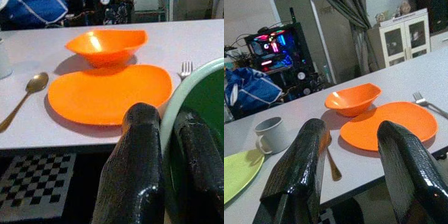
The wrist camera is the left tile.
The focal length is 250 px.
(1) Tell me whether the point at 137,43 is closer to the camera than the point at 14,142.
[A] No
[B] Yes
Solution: [A]
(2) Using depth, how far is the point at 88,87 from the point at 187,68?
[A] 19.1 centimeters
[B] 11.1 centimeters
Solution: [A]
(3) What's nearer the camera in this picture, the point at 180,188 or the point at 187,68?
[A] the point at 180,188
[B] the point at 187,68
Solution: [A]
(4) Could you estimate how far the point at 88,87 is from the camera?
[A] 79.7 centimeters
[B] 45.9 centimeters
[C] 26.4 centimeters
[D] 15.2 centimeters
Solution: [B]
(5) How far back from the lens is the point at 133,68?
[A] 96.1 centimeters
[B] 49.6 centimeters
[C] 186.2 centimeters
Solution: [B]
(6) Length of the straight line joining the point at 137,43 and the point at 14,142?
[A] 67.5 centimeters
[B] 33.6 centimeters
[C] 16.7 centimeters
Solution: [B]
